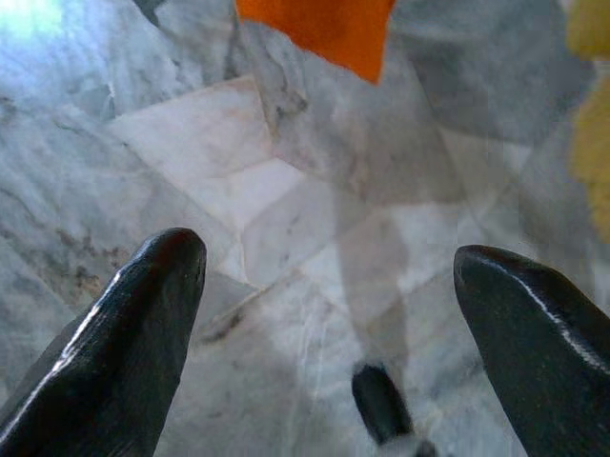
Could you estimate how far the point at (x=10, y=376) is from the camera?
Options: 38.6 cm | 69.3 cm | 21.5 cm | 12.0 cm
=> 69.3 cm
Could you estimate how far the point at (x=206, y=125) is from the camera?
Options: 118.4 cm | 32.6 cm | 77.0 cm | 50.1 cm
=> 77.0 cm
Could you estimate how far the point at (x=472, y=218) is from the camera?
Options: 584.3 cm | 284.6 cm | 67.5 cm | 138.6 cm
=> 67.5 cm
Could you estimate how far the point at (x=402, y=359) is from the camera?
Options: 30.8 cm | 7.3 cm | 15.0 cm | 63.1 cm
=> 63.1 cm
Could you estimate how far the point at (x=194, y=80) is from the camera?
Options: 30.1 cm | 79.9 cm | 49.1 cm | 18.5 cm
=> 79.9 cm
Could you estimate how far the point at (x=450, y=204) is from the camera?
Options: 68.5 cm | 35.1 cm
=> 68.5 cm
